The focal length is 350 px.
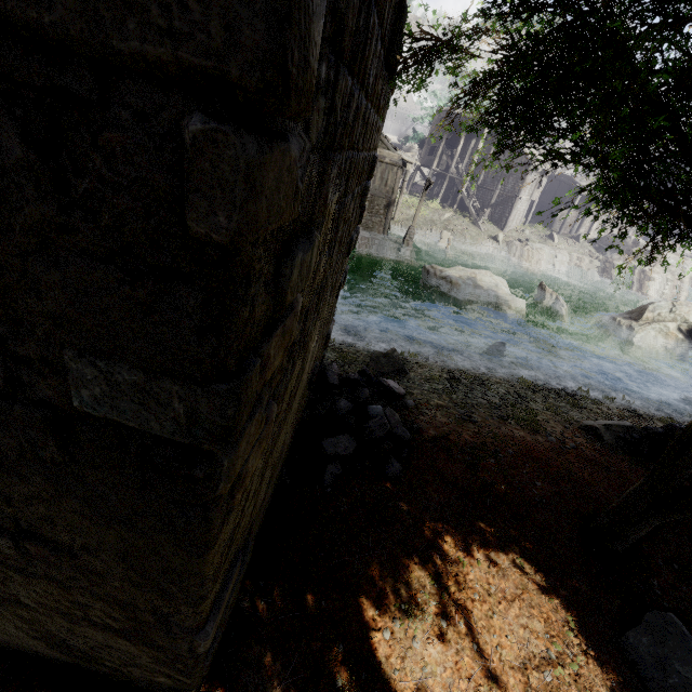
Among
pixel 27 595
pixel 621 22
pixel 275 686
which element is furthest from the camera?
pixel 275 686

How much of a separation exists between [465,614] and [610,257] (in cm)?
4216

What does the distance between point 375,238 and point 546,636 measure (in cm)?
2590

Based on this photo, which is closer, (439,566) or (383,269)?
(439,566)

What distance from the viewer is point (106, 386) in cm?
140

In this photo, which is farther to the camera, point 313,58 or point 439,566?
point 439,566

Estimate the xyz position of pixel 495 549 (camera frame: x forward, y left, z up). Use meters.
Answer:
(5.44, -2.35, -3.20)

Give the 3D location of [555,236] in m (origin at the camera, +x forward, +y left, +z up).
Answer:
(36.88, -22.30, 11.70)

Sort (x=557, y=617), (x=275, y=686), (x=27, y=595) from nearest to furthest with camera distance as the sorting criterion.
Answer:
(x=27, y=595)
(x=275, y=686)
(x=557, y=617)

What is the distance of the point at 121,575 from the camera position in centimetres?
225

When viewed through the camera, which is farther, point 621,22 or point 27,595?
point 621,22

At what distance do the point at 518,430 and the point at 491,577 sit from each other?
4.53 m

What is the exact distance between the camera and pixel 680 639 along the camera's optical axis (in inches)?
176

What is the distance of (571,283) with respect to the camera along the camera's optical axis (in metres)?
30.9

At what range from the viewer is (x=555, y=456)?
310 inches

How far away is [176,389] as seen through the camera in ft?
4.45

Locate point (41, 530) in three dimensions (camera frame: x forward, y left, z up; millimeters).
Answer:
(2125, 1869, -1132)

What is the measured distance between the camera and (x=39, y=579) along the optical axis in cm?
246

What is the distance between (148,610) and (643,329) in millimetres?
25654

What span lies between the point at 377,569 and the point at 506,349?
14.1 metres

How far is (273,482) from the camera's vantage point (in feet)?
15.5

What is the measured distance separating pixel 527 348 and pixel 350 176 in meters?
16.9

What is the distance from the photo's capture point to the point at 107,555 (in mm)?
2141
